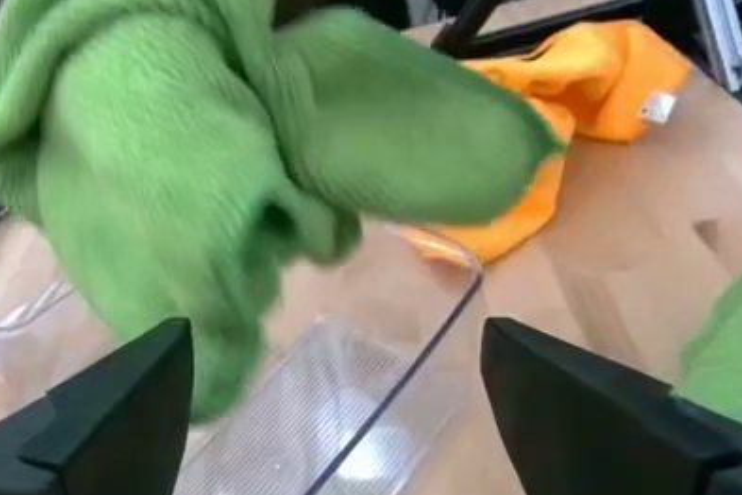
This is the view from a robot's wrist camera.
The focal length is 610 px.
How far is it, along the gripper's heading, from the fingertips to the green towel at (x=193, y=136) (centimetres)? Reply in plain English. The approach-axis offset between the TCP and the green towel at (x=193, y=136) is 2.3 centimetres.
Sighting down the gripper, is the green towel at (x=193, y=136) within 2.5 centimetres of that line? No
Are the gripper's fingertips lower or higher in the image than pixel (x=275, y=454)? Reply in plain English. The gripper's fingertips are higher in the image.
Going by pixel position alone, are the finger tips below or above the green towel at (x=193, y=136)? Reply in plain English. In the photo, the finger tips are below the green towel at (x=193, y=136).
